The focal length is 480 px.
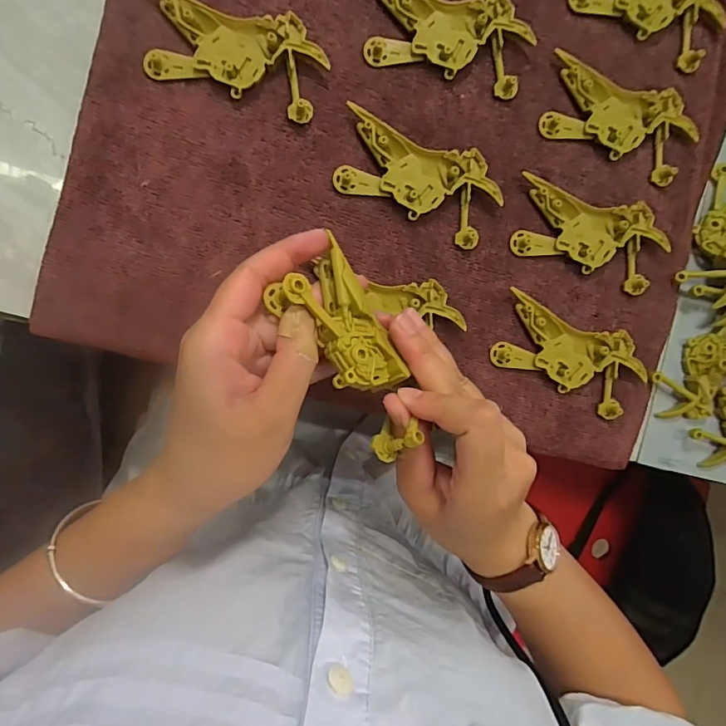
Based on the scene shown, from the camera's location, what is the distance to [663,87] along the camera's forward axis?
31.5cm

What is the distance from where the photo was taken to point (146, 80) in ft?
0.908

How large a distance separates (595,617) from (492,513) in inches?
5.95

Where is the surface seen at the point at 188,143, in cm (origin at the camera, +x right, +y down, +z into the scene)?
(-10.2, -12.9, 28.3)

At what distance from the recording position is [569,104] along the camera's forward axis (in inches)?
12.22

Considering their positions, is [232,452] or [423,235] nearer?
[232,452]

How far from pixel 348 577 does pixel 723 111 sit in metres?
0.385

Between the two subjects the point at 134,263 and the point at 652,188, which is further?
the point at 652,188

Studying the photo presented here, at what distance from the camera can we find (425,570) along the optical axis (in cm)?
32.9

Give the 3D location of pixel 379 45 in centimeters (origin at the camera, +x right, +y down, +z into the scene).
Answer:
(1.0, -19.0, 28.9)

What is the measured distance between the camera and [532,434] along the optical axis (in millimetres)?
325

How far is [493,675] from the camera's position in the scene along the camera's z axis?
0.223m

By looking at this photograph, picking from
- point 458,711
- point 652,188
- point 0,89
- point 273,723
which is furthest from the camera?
point 652,188

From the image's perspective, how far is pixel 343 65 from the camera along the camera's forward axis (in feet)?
0.954

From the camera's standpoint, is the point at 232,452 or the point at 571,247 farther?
the point at 571,247

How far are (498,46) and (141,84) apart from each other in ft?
0.698

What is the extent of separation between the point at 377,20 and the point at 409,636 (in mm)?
338

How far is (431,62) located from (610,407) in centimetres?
24.6

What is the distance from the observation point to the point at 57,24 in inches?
10.84

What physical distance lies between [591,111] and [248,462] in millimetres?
297

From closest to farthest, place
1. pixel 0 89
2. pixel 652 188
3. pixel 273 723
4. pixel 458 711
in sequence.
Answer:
pixel 273 723 < pixel 458 711 < pixel 0 89 < pixel 652 188

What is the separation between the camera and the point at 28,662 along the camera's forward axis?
0.193m

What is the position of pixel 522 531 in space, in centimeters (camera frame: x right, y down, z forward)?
(8.7, 9.2, 26.4)
